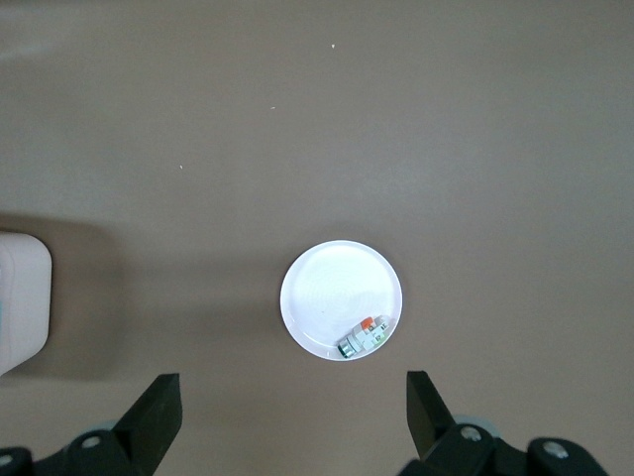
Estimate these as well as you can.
The white plate seen at x=340, y=283, relative to the gripper: left side or right side?

right

How far ahead of your fingertips is the white plate seen at x=340, y=283, counting only the way the gripper faces?

Roughly 42.3 centimetres ahead of the tips.

